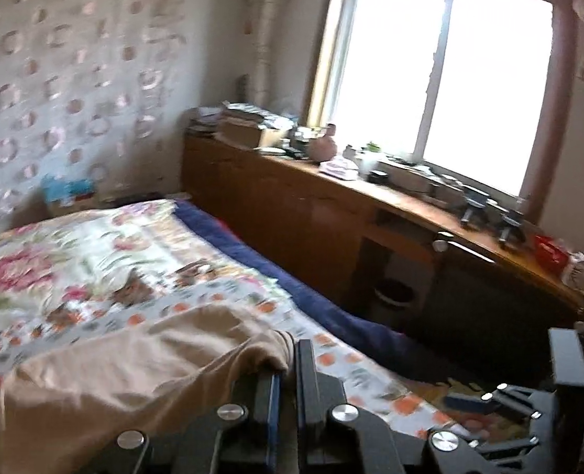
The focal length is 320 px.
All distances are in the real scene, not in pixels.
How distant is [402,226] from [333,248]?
35.1 cm

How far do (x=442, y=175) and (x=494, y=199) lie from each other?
299 mm

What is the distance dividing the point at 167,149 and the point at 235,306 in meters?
1.935

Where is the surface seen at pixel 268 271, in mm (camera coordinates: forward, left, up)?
(1085, 79, -115)

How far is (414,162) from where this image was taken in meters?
1.657

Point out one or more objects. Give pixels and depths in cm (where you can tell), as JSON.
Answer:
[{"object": "window", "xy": [444, 77]}, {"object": "long wooden tabletop", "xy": [400, 198], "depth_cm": 141.9}]

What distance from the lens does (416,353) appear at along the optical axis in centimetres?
81.7

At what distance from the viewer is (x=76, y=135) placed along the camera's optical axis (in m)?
1.541

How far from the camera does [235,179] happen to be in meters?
1.845

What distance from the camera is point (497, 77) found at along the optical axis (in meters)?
1.244

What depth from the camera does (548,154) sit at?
1.136 metres

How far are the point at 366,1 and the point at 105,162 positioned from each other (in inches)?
74.58

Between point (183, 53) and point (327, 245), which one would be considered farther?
point (183, 53)

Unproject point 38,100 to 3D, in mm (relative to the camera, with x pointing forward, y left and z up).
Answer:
(1264, 1384, 808)

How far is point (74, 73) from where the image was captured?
1.353 m

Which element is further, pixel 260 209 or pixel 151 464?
pixel 260 209

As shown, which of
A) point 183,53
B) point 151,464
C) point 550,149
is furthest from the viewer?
point 183,53

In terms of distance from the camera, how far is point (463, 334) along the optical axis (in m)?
0.793
